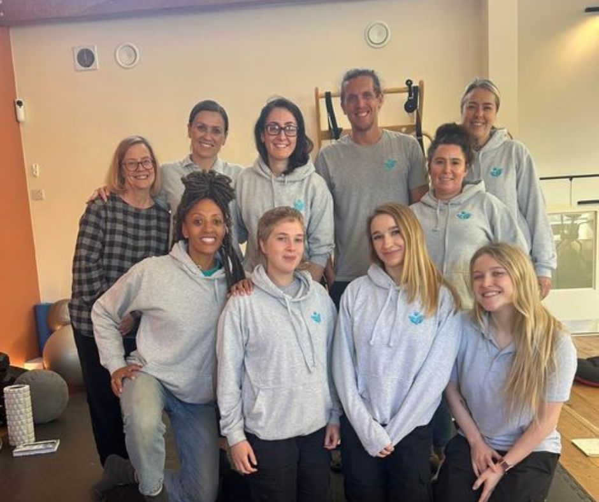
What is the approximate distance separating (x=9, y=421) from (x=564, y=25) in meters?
5.13

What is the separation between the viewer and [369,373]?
1.75 metres

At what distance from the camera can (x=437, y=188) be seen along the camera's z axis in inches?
80.4

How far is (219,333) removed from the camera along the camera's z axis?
69.2 inches

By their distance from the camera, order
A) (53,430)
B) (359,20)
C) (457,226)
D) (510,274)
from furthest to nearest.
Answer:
(359,20) → (53,430) → (457,226) → (510,274)

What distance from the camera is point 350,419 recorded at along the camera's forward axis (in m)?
1.73

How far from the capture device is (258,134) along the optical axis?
6.95 feet

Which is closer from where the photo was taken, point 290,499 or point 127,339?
point 290,499

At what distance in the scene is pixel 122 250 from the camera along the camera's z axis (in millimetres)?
2092

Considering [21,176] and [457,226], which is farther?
[21,176]

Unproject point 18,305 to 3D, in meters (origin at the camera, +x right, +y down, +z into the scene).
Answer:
(-2.33, 0.45, 4.36)

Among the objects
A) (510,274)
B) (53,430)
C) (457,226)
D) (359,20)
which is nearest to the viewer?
(510,274)

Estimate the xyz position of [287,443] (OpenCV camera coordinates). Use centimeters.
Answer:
(-4, 63, 171)

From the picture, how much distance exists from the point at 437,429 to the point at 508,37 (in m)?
3.32

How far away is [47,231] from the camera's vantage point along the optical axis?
479 centimetres

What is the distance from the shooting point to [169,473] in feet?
6.62

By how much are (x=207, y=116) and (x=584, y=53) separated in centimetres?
385

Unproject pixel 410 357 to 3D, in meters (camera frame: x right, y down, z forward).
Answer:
(0.36, 0.35, 1.73)

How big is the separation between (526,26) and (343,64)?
165cm

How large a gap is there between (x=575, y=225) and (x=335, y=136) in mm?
2193

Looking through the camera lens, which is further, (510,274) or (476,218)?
(476,218)

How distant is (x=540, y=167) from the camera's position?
4734mm

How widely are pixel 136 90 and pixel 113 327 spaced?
10.7ft
